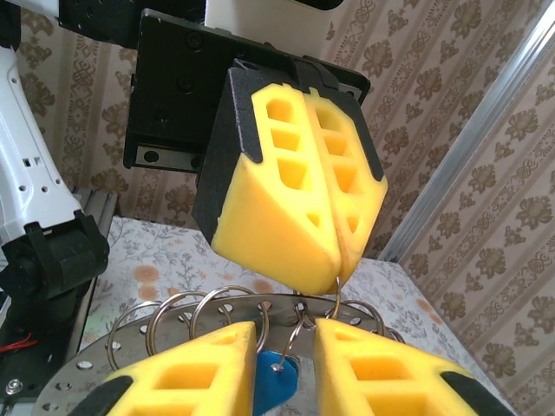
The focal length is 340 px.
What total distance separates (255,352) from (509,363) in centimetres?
77.5

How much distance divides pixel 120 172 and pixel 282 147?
64.2 cm

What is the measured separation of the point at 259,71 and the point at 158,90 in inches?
1.46

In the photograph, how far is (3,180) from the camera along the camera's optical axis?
0.313m

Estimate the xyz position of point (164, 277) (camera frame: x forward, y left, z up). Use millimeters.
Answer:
(543, 186, -113)

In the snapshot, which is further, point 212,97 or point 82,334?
point 82,334

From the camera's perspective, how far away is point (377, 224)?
2.999 feet

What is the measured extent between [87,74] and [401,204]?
756mm

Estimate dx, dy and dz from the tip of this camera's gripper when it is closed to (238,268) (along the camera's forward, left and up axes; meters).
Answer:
(0.542, 0.080, -0.078)

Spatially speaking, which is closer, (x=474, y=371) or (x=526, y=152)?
(x=474, y=371)

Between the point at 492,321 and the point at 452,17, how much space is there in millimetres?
622

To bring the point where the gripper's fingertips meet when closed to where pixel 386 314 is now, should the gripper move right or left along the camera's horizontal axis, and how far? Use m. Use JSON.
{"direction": "right", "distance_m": 0.217}

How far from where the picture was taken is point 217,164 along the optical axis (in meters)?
0.101

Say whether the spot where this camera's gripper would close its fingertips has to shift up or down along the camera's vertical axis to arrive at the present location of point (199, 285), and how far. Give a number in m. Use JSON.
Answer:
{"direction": "down", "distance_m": 0.093}

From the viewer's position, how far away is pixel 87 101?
57.5 cm

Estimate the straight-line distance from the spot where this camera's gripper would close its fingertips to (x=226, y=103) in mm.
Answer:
68

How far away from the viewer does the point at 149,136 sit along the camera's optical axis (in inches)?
5.23

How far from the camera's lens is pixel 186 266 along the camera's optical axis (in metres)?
0.583

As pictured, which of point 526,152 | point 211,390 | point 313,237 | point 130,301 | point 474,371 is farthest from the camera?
point 526,152

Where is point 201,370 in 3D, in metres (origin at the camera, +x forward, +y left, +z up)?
(0.072, 0.017, -0.035)

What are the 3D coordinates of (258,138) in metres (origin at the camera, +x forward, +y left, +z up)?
(0.090, 0.006, 0.019)

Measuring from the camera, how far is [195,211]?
120 millimetres

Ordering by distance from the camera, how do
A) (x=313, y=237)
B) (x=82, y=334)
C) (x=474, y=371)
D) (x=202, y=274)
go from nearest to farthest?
(x=313, y=237)
(x=82, y=334)
(x=202, y=274)
(x=474, y=371)

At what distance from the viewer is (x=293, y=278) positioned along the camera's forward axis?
0.293 feet

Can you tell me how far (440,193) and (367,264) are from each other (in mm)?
269

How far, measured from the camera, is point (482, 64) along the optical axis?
728 mm

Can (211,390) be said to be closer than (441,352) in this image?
Yes
